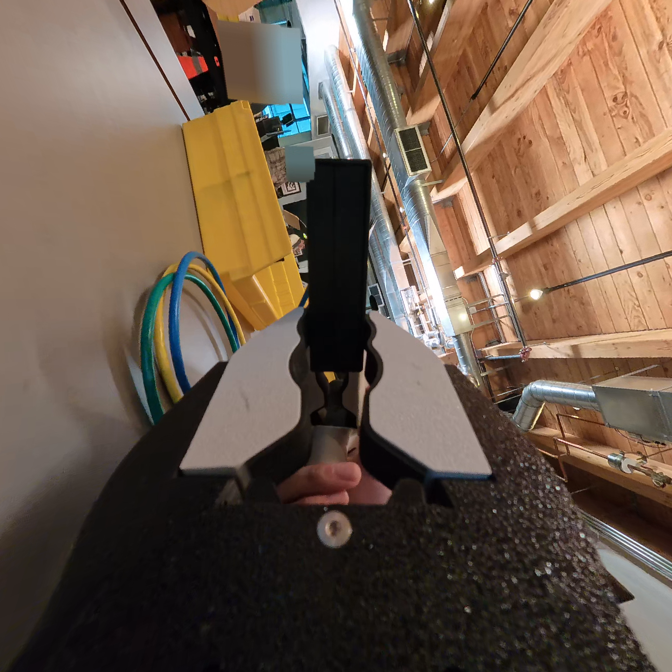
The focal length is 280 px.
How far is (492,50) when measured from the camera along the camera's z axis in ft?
9.855

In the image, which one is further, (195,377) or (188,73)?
(188,73)

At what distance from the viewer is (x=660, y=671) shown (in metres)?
1.752

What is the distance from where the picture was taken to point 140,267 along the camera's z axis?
193mm

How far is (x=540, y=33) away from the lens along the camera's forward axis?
2135 mm

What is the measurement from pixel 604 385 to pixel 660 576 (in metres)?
1.768

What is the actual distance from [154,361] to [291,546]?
0.548 feet

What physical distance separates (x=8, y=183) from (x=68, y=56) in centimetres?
13.8

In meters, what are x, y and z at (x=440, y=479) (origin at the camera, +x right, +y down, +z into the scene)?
(0.023, 0.031, 0.061)

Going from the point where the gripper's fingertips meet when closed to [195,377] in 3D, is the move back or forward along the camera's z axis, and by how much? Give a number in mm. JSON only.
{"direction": "forward", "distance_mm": 82}

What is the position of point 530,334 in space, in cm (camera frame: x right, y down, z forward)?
(250.8, -2.0, 363.0)

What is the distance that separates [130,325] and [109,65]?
0.789ft

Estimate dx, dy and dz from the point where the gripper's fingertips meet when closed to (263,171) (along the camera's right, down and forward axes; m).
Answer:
(-0.093, -0.200, 0.218)

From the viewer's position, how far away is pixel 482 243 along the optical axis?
406.5 centimetres

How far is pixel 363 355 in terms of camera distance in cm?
12.4

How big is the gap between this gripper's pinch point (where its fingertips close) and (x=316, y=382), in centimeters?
7.2

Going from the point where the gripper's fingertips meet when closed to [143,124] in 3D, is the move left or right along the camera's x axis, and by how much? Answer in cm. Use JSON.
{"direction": "left", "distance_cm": 18.4}

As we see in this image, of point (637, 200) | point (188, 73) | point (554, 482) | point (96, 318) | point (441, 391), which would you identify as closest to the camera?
point (554, 482)

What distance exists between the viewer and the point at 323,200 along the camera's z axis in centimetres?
10.3

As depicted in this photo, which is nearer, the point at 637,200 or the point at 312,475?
the point at 312,475

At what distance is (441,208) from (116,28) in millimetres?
4959

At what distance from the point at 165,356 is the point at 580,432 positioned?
175.02 inches

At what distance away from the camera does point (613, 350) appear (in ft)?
7.512

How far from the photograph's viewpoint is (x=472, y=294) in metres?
4.396

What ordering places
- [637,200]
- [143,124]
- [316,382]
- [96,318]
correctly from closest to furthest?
[96,318] < [316,382] < [143,124] < [637,200]

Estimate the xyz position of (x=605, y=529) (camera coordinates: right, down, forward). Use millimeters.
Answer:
(2502, 1791, 2615)
